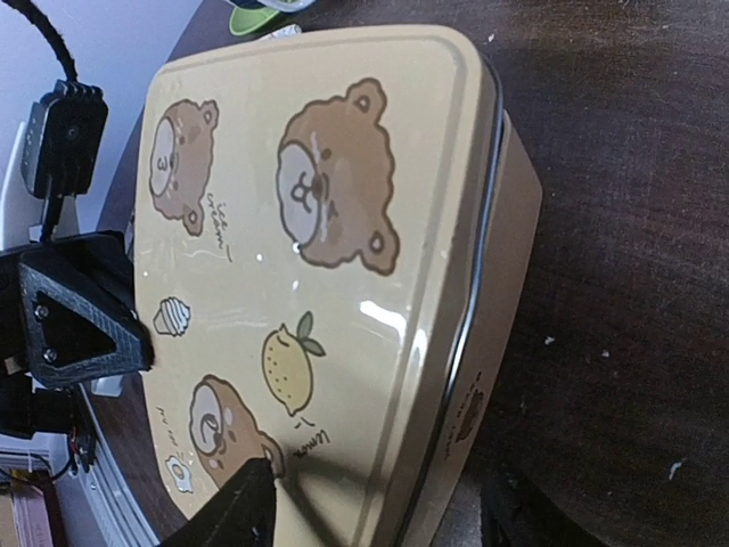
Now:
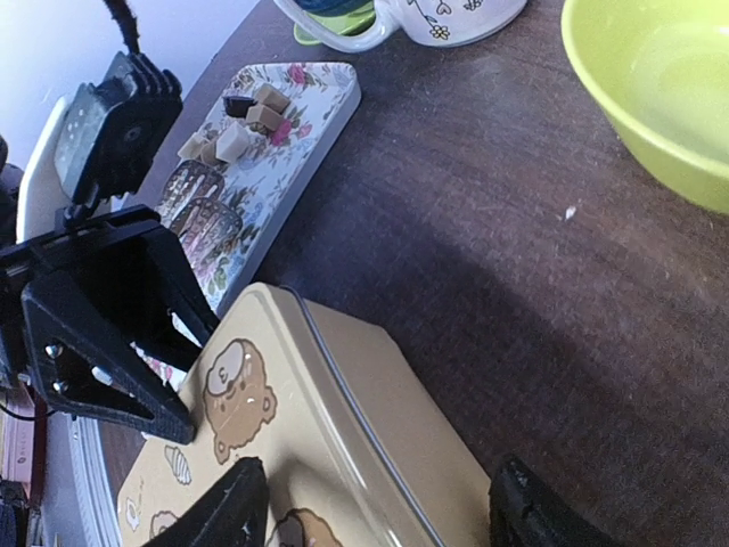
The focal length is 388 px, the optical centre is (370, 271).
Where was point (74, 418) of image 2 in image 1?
[86, 467]
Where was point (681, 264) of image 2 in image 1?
[577, 32]
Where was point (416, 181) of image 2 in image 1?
hidden
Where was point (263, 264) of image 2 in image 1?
hidden
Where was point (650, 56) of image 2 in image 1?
out of view
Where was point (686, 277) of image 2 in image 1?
[584, 37]
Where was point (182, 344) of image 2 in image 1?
moved
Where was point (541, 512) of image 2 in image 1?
on the gripper
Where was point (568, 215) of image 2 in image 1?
[491, 40]
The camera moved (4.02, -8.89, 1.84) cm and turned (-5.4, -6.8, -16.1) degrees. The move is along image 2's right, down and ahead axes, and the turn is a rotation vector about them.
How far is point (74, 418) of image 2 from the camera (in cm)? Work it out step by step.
In image 1: (86, 467)
Lens distortion: too large to triangulate
Estimated depth ≈ 39.6 cm
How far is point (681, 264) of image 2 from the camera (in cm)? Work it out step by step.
In image 1: (577, 32)
Lens distortion: too large to triangulate
Estimated depth ≈ 9.8 cm
